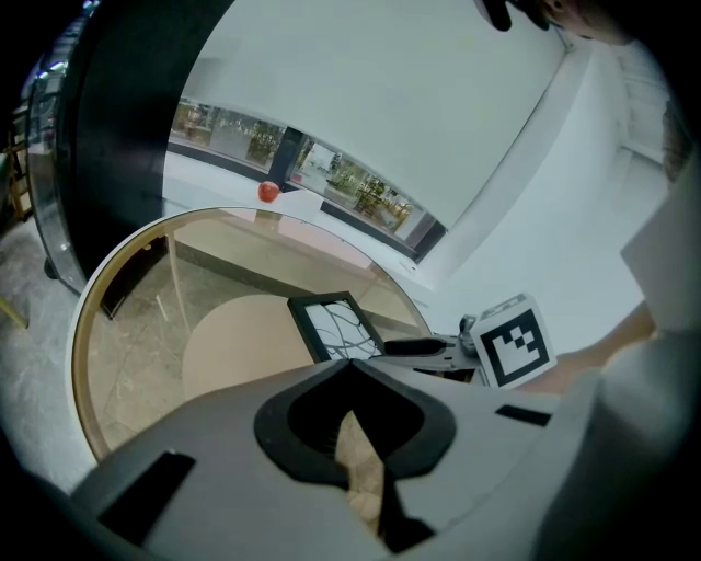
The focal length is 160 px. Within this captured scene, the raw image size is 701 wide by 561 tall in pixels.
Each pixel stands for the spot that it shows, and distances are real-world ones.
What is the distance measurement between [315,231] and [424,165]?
58.2 cm

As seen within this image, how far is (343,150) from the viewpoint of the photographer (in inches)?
22.08

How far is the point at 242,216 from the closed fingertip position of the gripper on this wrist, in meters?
0.409

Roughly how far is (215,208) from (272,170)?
1.567ft

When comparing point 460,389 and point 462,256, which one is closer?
point 460,389

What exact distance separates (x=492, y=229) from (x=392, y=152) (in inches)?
22.71

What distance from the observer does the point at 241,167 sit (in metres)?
0.615

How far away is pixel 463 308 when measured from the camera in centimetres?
94.0

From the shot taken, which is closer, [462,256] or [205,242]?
[205,242]

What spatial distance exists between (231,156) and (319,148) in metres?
0.469

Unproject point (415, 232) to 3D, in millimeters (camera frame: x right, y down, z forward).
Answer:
(438, -319, 1057)

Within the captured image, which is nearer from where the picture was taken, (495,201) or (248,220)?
(248,220)

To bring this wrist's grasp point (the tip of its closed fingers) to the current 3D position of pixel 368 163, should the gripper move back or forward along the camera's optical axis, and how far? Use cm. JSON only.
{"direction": "forward", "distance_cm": 49.1}

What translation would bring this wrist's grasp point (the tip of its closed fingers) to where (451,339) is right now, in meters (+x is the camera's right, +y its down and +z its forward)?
(0.126, 0.025, 0.083)

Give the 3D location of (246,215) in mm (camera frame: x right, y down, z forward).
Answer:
(-252, -157, 349)

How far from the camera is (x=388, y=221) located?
1.001 metres

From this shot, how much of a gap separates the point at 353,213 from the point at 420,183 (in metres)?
0.379

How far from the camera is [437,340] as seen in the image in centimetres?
20.1

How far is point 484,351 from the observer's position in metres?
0.110

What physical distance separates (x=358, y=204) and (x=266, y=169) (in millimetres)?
536

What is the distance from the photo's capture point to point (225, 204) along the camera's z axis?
1.521 ft

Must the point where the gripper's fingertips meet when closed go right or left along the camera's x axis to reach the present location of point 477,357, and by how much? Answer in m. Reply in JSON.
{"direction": "right", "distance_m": 0.108}

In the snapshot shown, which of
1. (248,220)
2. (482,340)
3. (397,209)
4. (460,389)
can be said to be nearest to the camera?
(460,389)

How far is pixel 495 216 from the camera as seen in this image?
0.622 m

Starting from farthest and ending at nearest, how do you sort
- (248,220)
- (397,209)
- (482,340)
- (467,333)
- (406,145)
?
(397,209), (406,145), (248,220), (467,333), (482,340)

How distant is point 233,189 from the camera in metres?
0.512

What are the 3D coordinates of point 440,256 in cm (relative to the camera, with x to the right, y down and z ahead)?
(51.3, -13.1, 87.3)
